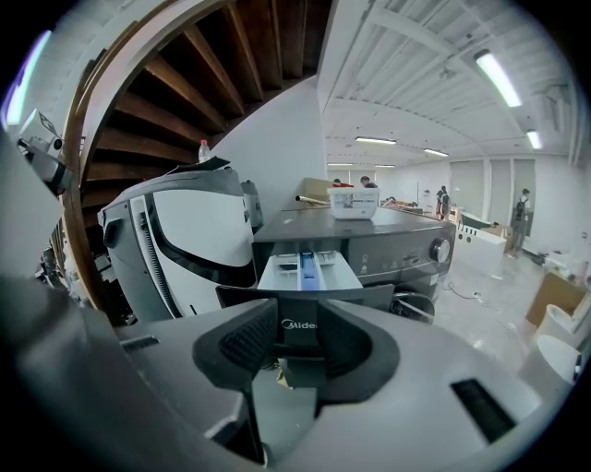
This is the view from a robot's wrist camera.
I want to know how far the point at column 343, row 261 is from the washing machine seen at column 396, row 242.
A) 9.0 centimetres B) 13.9 centimetres
Answer: B)
I want to know how far the point at column 215, row 275 is from the point at column 240, row 254.
A) 19.4 centimetres B) 12.2 centimetres
Answer: B)
I want to know how far the point at column 186, row 290 is from the point at column 256, row 137.
A) 284.4 centimetres B) 167.7 centimetres
Answer: B)
I want to know how far the point at column 367, row 254 is from the point at column 235, row 262.
A) 44.8 centimetres B) 72.6 centimetres
Answer: A)
Give me the depth of the washing machine seen at column 396, row 242.
A) 18.3 centimetres B) 27.2 centimetres
Answer: B)
How far back from the lens is the point at column 367, row 254?
A) 38.5 centimetres B) 54.0 centimetres C) 27.5 centimetres D) 19.6 centimetres
Answer: C)
How much extra depth does the point at column 215, row 275 have over the point at column 343, row 261?
A) 18.8 centimetres B) 30.0 centimetres C) 11.8 centimetres
Answer: A)
Can you tell how far the point at column 235, row 262 is from the camera?
A) 140.5 centimetres B) 234.9 centimetres C) 84.0 centimetres D) 50.3 centimetres
Answer: D)
